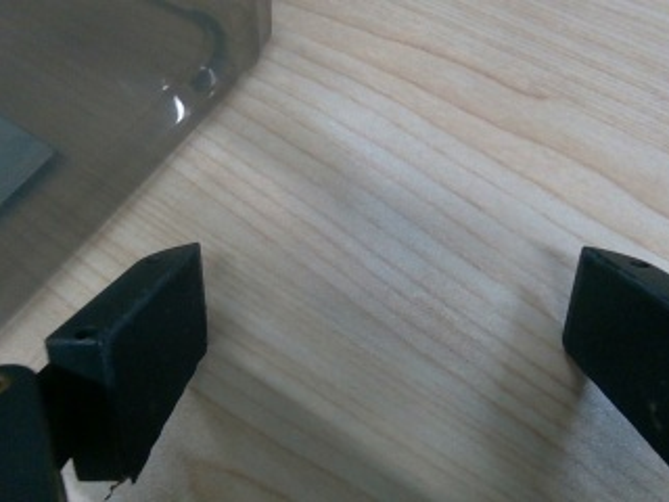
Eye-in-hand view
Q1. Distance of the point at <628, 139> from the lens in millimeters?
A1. 123

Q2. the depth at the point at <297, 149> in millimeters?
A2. 124

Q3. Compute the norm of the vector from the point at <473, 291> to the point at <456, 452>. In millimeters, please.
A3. 35

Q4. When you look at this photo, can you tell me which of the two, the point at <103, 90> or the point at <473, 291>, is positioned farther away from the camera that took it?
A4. point at <103, 90>

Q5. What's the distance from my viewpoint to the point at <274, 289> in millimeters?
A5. 107

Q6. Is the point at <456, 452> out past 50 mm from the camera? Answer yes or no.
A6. Yes.

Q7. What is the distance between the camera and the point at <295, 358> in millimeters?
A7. 100

